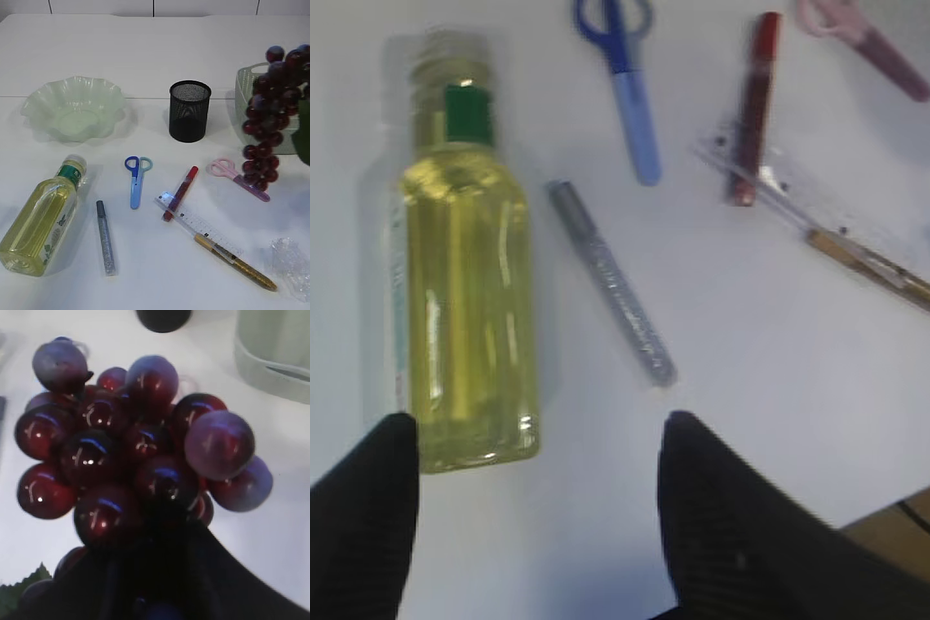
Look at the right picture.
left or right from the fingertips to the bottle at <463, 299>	Left
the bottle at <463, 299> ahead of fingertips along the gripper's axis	15.4 centimeters
